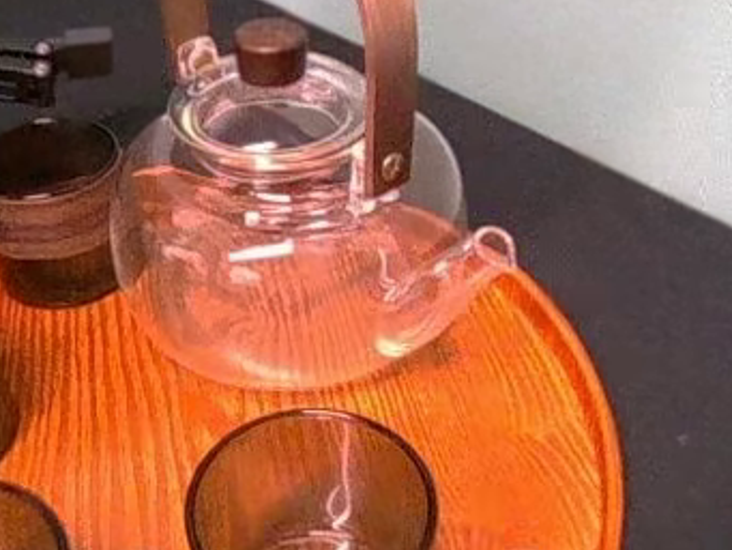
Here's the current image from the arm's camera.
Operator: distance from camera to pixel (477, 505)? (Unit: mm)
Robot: 283 mm
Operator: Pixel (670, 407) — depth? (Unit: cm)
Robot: 32.6 cm
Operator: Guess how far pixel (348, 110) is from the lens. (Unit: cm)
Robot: 30.6 cm
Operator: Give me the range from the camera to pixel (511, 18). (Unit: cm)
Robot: 48.9 cm
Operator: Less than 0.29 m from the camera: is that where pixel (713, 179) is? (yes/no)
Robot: no
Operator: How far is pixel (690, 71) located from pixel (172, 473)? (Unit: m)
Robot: 0.303 m
